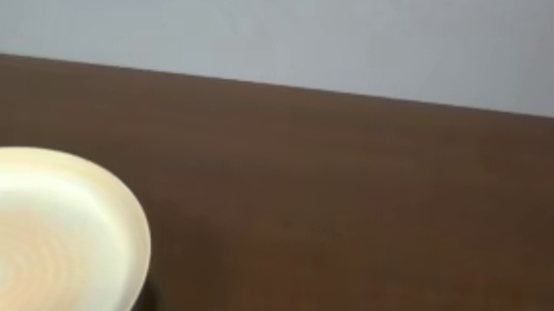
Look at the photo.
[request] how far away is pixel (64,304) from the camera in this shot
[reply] Roughly 0.323 m.
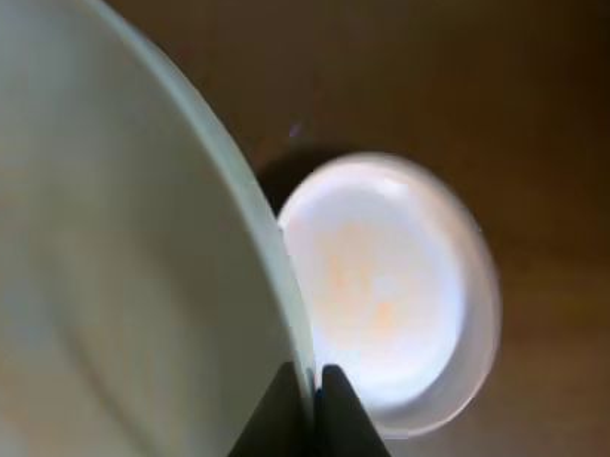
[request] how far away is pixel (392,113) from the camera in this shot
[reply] Roughly 0.393 m.
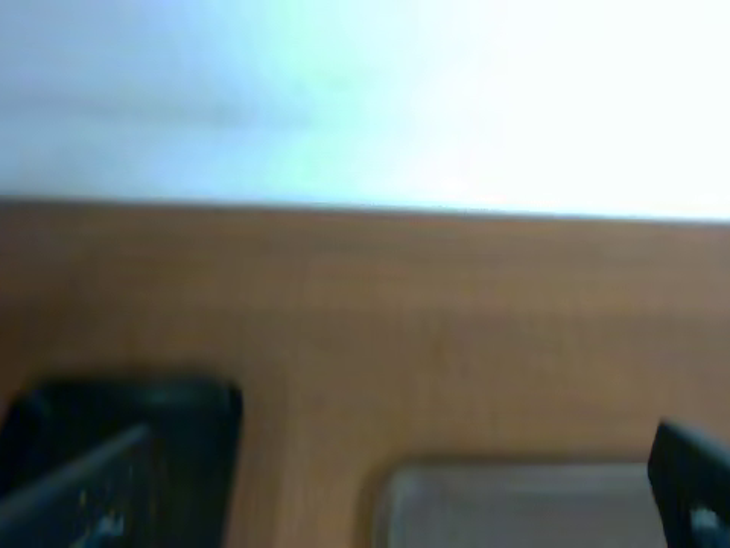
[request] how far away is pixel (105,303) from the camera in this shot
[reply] Roughly 0.527 m.
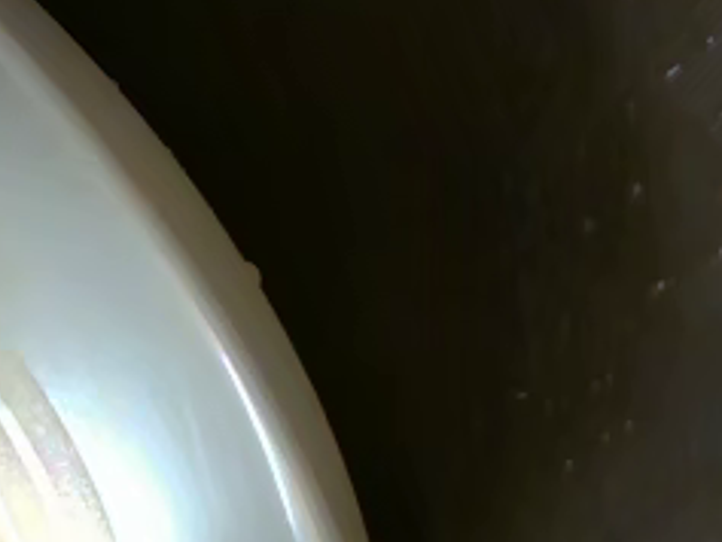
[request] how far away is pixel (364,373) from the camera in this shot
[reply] Roughly 0.092 m.
